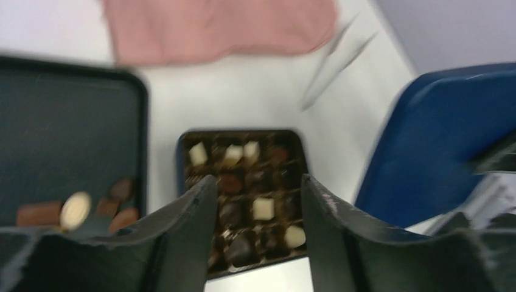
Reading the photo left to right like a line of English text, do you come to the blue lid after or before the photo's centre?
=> after
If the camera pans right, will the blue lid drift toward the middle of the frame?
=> yes
